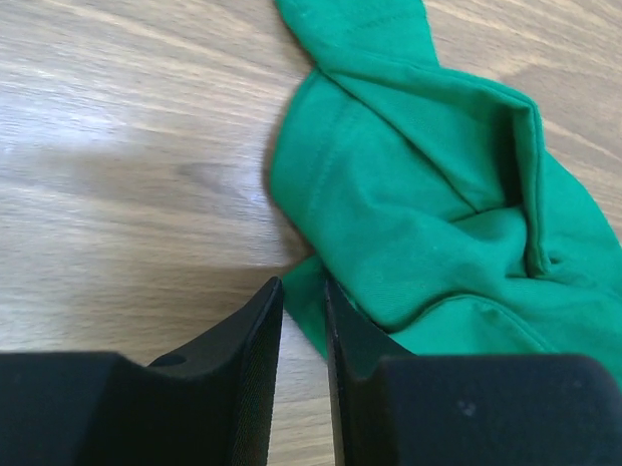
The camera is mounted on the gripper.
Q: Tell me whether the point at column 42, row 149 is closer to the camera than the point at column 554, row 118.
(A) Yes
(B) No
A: (A) Yes
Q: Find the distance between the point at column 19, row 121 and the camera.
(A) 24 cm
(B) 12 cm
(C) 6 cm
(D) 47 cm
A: (B) 12 cm
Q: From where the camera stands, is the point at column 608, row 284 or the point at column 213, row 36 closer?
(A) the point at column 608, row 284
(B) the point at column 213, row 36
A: (B) the point at column 213, row 36
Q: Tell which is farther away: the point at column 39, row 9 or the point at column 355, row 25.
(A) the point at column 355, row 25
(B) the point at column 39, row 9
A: (A) the point at column 355, row 25
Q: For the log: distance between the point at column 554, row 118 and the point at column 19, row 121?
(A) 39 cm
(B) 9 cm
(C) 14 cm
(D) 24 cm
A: (D) 24 cm
